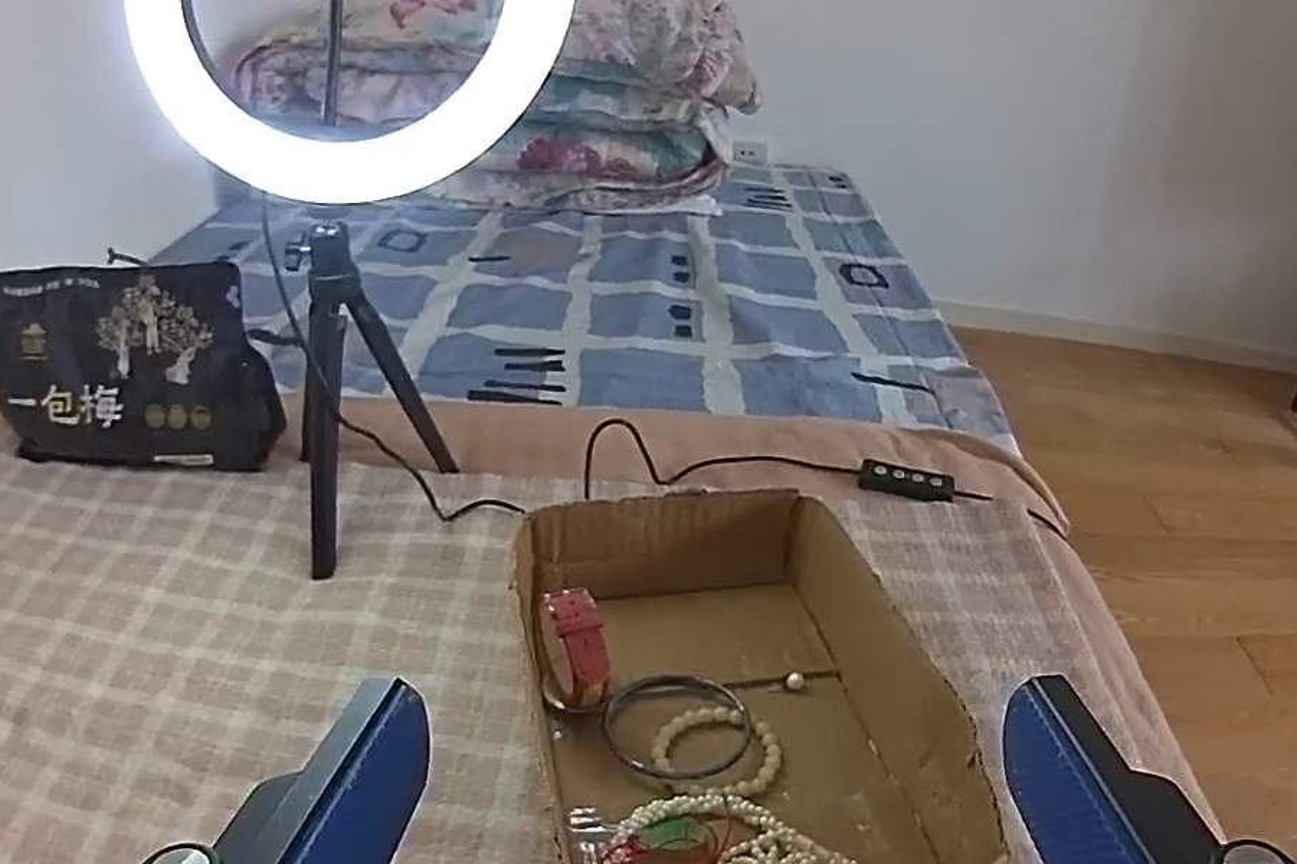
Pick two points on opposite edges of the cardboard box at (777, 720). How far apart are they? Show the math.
Physical size ≈ 18.9 cm
Edges: (543, 765), (951, 688)
Size in pixels = √((951 - 543)² + (765 - 688)²) = 415 px
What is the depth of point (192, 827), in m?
0.322
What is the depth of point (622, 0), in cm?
106.7
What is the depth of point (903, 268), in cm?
114.7
